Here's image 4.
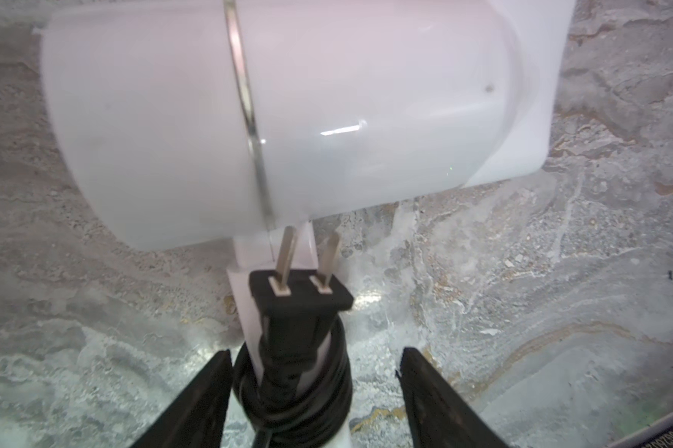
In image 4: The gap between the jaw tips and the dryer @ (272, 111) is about 3 inches.
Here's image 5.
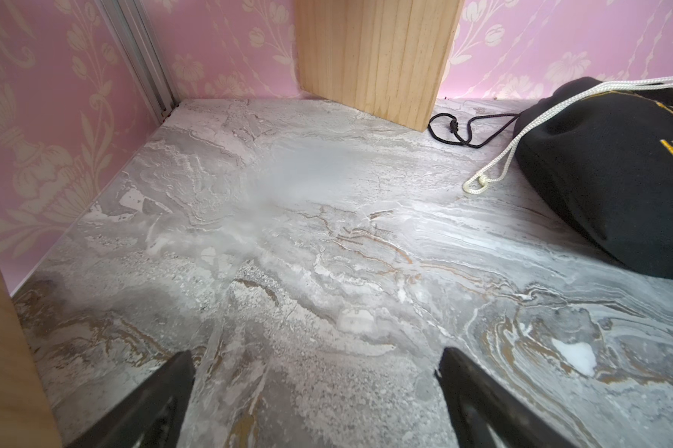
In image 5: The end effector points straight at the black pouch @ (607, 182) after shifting 7 inches right and 1 inch up.
